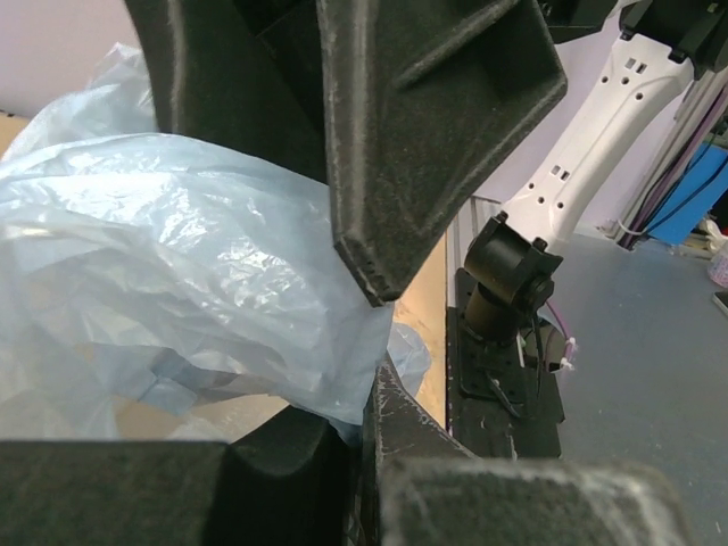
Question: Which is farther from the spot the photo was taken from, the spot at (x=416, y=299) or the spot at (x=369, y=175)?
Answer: spot at (x=416, y=299)

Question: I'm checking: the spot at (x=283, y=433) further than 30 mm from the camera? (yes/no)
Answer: Yes.

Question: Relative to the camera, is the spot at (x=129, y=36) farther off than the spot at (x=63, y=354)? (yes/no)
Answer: Yes.

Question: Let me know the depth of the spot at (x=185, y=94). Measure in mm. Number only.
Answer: 107

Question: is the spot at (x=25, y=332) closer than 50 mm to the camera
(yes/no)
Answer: No.

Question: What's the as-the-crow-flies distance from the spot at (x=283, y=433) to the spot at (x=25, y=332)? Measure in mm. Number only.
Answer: 51

